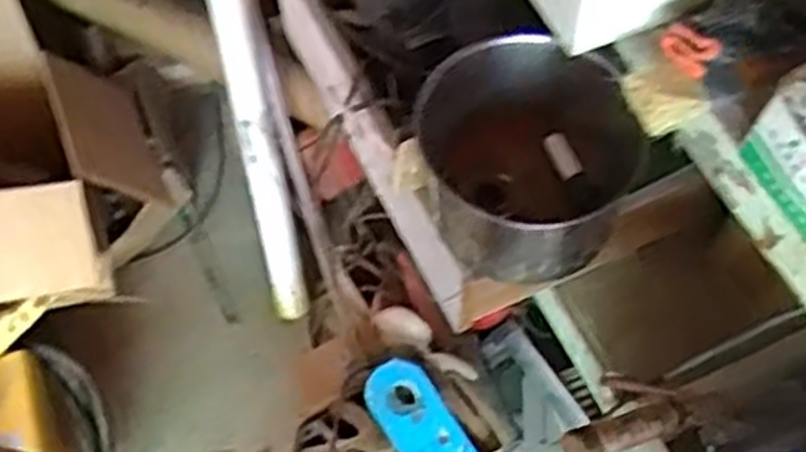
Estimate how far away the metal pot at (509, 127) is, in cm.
85.3
